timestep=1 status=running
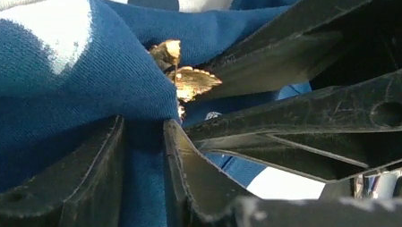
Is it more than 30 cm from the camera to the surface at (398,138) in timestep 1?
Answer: no
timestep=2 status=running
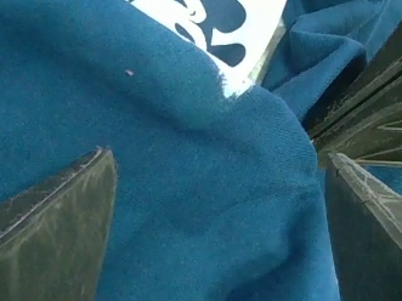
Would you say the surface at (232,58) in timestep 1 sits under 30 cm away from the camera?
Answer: yes
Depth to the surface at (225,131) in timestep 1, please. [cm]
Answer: 14.7 cm
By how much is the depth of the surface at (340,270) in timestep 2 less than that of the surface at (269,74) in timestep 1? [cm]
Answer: 3.6 cm
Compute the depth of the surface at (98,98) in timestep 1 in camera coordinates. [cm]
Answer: 11.5 cm
